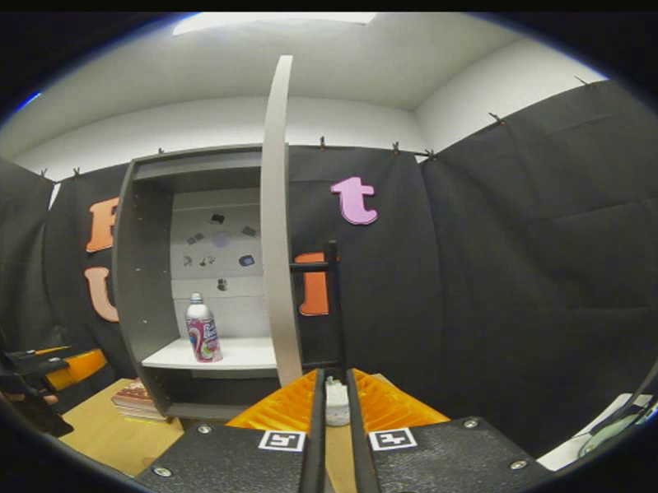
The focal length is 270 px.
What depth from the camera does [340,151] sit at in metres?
1.151

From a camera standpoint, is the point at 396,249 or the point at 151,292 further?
the point at 396,249

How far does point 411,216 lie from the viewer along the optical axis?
1.146 meters

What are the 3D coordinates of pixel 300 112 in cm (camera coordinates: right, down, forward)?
(-20.1, -108.5, 162.1)

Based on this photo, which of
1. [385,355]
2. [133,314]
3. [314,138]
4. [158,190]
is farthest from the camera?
[314,138]

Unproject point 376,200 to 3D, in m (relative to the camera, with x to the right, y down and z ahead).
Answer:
(0.210, -0.234, 1.130)

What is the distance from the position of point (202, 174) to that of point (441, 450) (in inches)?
30.31

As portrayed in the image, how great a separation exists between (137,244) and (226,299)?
0.365m

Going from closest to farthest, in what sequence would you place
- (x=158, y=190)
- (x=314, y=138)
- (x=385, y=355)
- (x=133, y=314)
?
1. (x=133, y=314)
2. (x=158, y=190)
3. (x=385, y=355)
4. (x=314, y=138)

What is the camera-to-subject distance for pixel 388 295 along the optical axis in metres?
1.056

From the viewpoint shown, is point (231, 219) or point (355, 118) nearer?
point (231, 219)

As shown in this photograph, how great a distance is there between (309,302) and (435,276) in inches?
23.27

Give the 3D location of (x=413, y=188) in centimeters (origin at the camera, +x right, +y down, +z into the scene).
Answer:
(39.8, -32.3, 118.0)

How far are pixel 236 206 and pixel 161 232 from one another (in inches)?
10.92

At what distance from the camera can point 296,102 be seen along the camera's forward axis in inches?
64.22

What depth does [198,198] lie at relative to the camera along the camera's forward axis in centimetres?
83.3

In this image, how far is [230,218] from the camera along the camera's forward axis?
84.6cm

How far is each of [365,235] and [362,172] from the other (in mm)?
340

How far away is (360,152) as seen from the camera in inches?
46.13

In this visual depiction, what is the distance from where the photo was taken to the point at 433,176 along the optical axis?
47.44 inches

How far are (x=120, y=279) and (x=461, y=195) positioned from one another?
1254 millimetres

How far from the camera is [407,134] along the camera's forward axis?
1.800 metres
